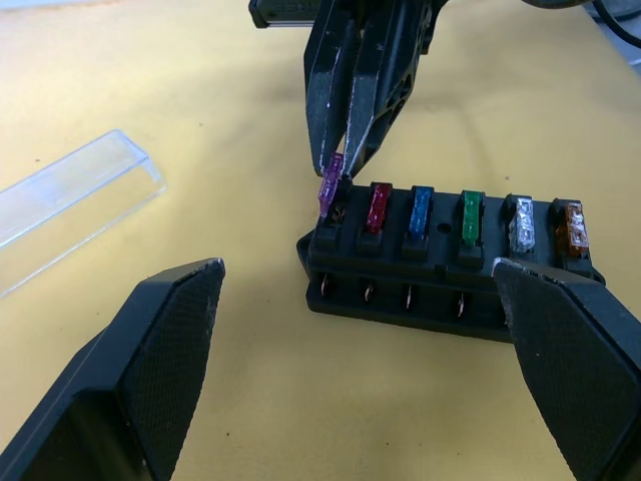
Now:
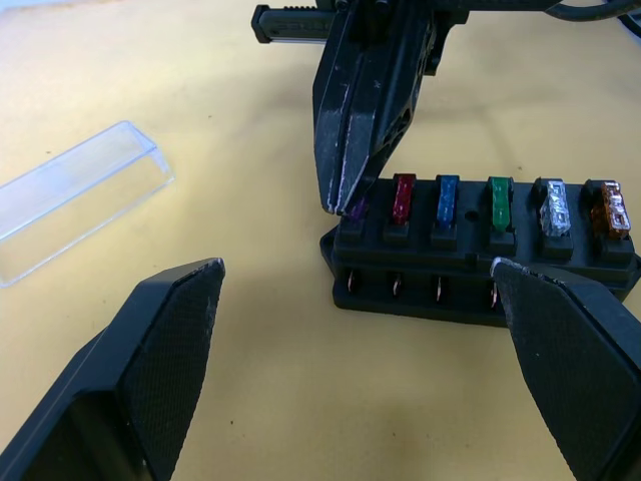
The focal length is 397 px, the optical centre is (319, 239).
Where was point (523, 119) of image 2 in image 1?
[504, 131]
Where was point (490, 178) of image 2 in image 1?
[463, 192]
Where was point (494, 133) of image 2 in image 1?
[475, 145]
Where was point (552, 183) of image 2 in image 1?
[521, 200]
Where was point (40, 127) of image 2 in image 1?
[31, 134]
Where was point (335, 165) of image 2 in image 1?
moved
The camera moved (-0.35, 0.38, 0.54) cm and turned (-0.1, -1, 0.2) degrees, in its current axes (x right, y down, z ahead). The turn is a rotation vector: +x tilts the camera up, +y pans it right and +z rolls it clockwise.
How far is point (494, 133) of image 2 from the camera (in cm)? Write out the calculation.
In image 1: (475, 145)
Lens distortion: small
Corrected for the turn = (475, 145) rotated by (0.1, 1, -0.2) degrees = (483, 143)
Parallax in x = 483 - 494 = -11 px
Pixels from centre = 483 - 319 = 164 px
Depth = (focal length * move right - pixels from centre * move ahead) / parallax = (397 * (-0.35) - 164 * 0.54) / (-11) = (-138.95 - 88.56) / (-11) = -227.51 / (-11) = 20.7 cm
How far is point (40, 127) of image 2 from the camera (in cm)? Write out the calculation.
In image 1: (31, 134)
Lens distortion: small
Corrected for the turn = (31, 134) rotated by (0.1, 1, -0.2) degrees = (41, 136)
Parallax in y = 136 - 127 = 9 px, too small to triangulate
Depth: about 25.0 cm
